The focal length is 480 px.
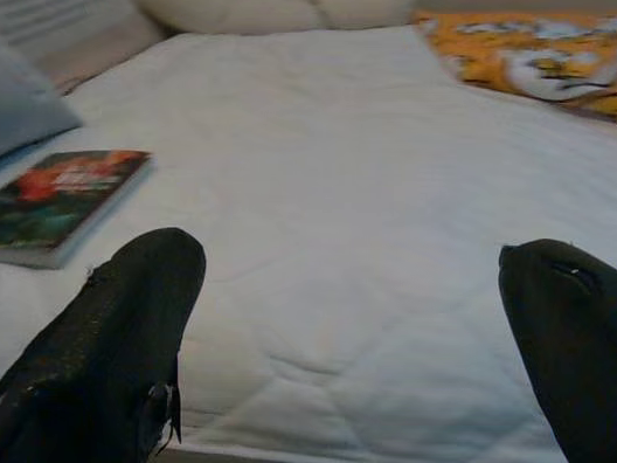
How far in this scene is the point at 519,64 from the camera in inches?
30.03

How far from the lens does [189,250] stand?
0.099 m

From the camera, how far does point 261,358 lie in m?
0.383

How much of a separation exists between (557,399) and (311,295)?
13.10 inches

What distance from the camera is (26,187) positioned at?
549mm

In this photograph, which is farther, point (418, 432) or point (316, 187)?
point (316, 187)

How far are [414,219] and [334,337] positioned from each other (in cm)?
16.5

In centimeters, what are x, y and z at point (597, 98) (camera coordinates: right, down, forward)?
(41.0, -18.8, 67.0)

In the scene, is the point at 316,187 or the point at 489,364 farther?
the point at 316,187

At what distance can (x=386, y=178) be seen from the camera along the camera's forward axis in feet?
1.839

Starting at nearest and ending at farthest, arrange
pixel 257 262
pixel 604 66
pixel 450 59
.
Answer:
1. pixel 257 262
2. pixel 604 66
3. pixel 450 59

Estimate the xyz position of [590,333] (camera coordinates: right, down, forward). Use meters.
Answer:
(0.042, 0.015, 0.071)

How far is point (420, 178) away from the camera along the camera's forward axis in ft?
1.827

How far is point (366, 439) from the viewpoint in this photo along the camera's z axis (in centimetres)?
36.9

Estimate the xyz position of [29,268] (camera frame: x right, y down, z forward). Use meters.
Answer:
(-0.259, 0.034, 0.447)

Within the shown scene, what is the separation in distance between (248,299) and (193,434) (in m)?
0.112

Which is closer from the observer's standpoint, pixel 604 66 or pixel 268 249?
pixel 268 249

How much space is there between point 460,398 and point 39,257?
1.251 feet

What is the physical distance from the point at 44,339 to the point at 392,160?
0.560 m

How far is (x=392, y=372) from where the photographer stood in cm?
37.0

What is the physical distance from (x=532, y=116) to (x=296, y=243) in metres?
0.460

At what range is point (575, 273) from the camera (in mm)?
78

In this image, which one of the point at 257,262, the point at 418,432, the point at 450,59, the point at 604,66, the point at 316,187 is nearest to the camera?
the point at 418,432
